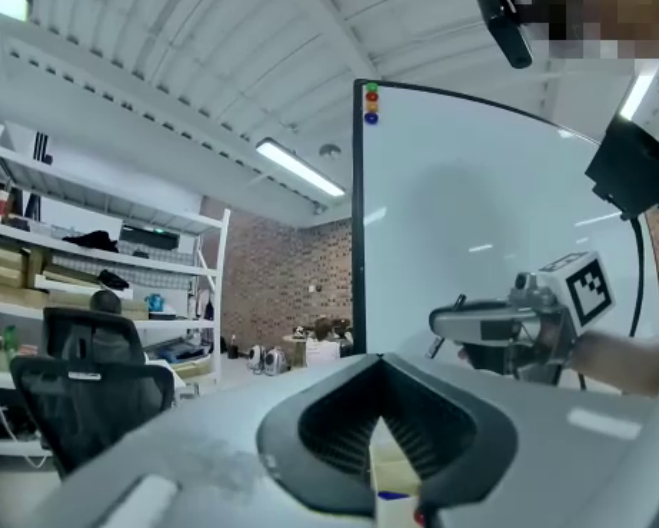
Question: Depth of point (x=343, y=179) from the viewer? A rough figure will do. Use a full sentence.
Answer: The image puts point (x=343, y=179) at a depth of 279 centimetres.

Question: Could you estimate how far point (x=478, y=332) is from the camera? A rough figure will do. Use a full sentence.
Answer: Looking through the camera, point (x=478, y=332) is about 19 centimetres away.

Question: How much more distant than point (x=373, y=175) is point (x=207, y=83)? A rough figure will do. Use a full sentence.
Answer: Point (x=207, y=83) is farther from the camera than point (x=373, y=175) by 102 centimetres.

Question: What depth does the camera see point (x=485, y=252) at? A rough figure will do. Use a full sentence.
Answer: Seen from the camera, point (x=485, y=252) lies at a depth of 32 centimetres.

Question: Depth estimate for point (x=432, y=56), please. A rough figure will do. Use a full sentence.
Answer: Point (x=432, y=56) lies at roughly 101 centimetres from the camera.

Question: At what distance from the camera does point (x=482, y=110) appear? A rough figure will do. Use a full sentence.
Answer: The range from the camera to point (x=482, y=110) is 36 centimetres.

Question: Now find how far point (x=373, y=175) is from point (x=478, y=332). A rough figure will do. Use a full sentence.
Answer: The real-world distance between point (x=478, y=332) and point (x=373, y=175) is approximately 29 centimetres.

